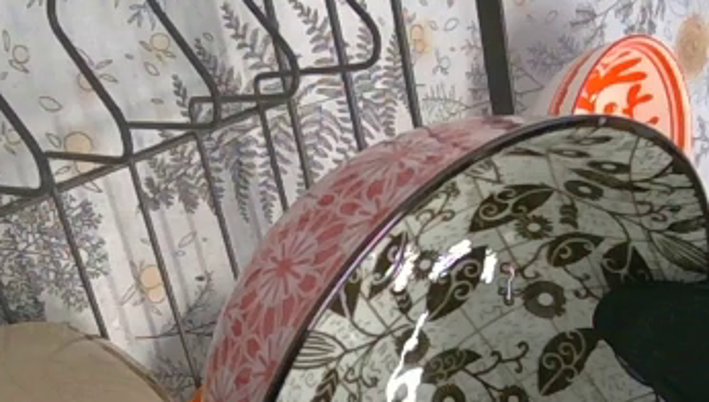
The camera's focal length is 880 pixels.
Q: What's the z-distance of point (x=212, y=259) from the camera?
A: 36.8cm
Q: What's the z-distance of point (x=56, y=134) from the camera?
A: 31.8cm
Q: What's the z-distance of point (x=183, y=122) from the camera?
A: 35.4cm
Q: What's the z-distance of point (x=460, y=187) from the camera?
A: 18.4cm
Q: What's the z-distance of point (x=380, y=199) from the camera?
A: 13.2cm
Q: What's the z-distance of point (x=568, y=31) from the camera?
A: 51.6cm
